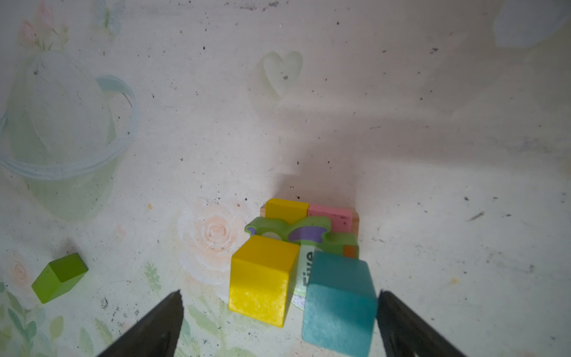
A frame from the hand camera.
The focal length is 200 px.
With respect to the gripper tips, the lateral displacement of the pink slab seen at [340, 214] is 4.0 centimetres right.
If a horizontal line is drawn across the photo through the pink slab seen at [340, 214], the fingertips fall below it.
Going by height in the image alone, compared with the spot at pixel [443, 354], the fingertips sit higher.
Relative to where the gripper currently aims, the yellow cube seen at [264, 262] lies 0.6 centimetres left and 1.3 centimetres up.
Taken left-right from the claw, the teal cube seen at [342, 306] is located 2.8 centimetres right.
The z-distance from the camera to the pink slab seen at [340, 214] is 12.8 centimetres.
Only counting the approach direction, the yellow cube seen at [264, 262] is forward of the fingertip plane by 1.1 centimetres.
